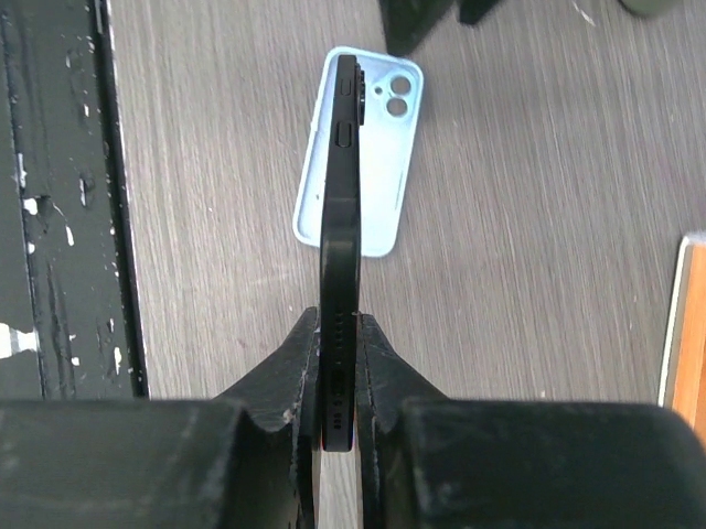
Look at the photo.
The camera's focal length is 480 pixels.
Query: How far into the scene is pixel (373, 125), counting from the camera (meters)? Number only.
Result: 0.365
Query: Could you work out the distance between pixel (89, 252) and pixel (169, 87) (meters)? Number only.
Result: 0.134
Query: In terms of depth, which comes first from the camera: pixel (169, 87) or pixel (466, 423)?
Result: pixel (466, 423)
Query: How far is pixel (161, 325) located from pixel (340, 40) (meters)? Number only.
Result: 0.253
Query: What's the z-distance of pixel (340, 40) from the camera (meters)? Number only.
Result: 0.367
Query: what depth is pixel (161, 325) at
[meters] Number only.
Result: 0.340
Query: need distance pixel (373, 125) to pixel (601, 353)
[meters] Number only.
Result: 0.253
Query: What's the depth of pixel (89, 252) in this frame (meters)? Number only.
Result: 0.337
